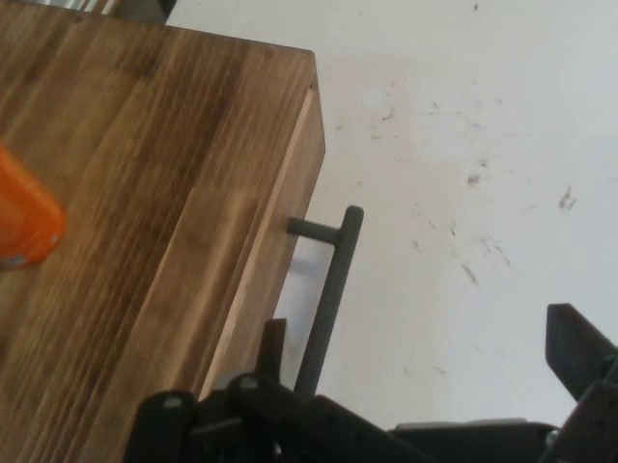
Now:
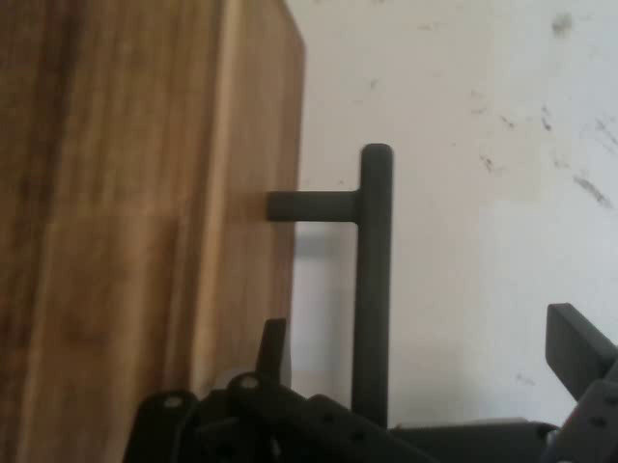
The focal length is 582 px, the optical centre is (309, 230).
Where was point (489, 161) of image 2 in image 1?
[416, 243]
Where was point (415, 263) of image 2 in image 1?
[360, 290]
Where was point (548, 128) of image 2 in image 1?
[453, 234]
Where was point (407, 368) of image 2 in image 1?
[341, 349]
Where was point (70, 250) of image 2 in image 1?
[199, 203]
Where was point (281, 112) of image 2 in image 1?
[306, 180]
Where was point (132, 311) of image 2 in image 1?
[225, 237]
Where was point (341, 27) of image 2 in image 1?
[348, 148]
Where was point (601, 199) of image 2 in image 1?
[474, 280]
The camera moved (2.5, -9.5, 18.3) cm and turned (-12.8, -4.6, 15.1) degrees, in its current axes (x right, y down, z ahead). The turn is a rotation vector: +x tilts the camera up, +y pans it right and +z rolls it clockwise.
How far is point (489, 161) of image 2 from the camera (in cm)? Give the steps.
Same point in image 1: (416, 243)
Lens distortion: small
Without the rotation = (416, 243) rotated by (12.8, 4.6, -15.1) degrees = (450, 76)
Disparity in y = 76 − 161 = -85 px
Pixels from centre = 76 − 230 = -154 px
Depth = (focal length × move down − pixels from centre × move ahead) ÷ disparity = (582 × (-9.5) − (-154) × 18.3) ÷ (-85) = (-5529 − (-2818.2)) ÷ (-85) = -2710.8 ÷ (-85) = 31.9 cm
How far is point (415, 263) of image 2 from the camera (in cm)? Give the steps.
Same point in image 1: (360, 290)
Lens distortion: small
Without the rotation = (360, 290) rotated by (12.8, 4.6, -15.1) degrees = (404, 139)
Disparity in y = 139 − 263 = -124 px
Pixels from centre = 139 − 230 = -91 px
Depth = (focal length × move down − pixels from centre × move ahead) ÷ disparity = (582 × (-9.5) − (-91) × 18.3) ÷ (-124) = (-5529 − (-1665.3)) ÷ (-124) = -3863.7 ÷ (-124) = 31.2 cm
